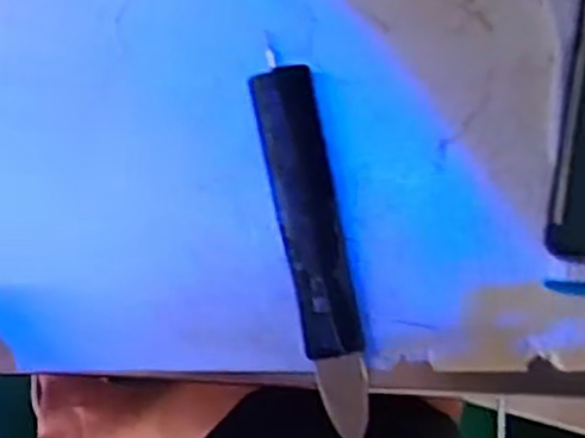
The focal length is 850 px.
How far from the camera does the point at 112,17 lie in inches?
15.59

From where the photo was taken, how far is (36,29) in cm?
38.9

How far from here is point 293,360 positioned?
14.98 inches

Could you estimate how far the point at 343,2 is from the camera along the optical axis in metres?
0.41

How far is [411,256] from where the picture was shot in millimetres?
403

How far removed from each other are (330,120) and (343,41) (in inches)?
1.46

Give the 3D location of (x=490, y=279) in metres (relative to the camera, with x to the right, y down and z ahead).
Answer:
(0.084, 0.028, 0.403)

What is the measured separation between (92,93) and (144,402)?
0.50 metres

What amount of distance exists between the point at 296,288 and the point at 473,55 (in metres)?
0.13

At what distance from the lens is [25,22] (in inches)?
15.33

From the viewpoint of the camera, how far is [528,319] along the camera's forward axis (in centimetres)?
40.5

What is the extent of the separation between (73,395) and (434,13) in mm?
641

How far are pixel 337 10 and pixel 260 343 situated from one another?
0.16 meters

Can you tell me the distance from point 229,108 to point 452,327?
0.465 ft

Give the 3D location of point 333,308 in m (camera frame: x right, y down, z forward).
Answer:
(0.015, 0.040, 0.381)

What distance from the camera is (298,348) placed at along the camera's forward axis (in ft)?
1.25

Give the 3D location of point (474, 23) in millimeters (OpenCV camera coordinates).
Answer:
(77, -87, 416)

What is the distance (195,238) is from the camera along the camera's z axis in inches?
15.47
